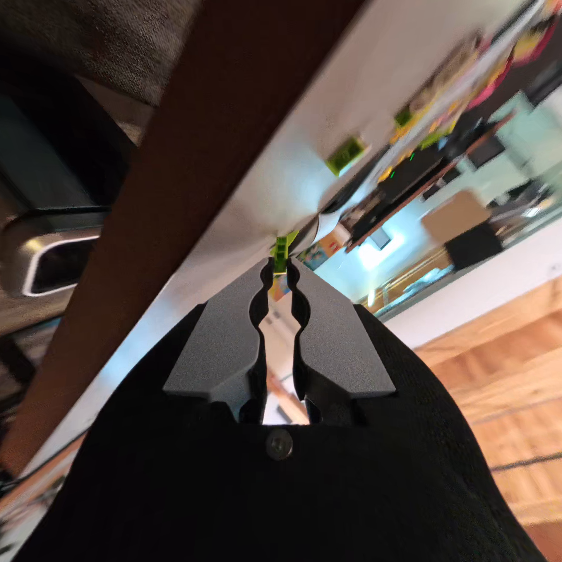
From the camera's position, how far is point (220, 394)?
65 millimetres

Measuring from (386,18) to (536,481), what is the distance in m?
3.429

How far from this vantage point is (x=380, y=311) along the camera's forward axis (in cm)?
426.1

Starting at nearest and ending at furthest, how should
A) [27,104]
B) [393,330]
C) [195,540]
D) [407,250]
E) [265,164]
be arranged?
1. [195,540]
2. [265,164]
3. [27,104]
4. [407,250]
5. [393,330]

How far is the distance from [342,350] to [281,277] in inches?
23.82

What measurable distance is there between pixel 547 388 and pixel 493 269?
1.617 meters

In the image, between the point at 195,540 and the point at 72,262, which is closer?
the point at 195,540

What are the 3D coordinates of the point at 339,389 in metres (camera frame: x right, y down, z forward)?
(0.016, 0.030, 0.065)

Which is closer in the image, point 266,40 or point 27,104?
point 266,40

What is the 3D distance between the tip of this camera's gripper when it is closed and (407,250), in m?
4.142

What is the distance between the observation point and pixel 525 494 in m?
2.004

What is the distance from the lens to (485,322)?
352.7 centimetres

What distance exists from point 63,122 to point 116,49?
0.842ft

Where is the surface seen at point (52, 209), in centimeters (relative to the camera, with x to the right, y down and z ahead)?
(-42.6, -13.4, 44.0)

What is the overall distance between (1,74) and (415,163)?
2.823ft

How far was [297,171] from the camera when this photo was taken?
0.088 m

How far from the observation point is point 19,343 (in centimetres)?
122.7

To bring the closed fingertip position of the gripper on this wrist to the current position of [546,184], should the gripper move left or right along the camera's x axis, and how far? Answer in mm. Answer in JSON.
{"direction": "right", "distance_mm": 1511}

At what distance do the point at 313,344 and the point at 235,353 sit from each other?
2.6cm

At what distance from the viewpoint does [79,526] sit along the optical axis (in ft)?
0.131

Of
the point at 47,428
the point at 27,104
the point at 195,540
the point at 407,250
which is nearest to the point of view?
the point at 195,540

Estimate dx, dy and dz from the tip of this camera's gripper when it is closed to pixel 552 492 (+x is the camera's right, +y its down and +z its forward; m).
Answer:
(2.190, 1.721, 1.750)

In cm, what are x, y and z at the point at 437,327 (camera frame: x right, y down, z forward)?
(256.2, 76.0, 386.2)

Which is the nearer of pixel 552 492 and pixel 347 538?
pixel 347 538

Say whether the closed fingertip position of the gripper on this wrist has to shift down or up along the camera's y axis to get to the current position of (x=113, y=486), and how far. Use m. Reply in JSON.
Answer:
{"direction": "down", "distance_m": 0.052}

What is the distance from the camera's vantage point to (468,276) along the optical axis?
351.4 cm

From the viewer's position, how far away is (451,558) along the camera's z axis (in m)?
0.037
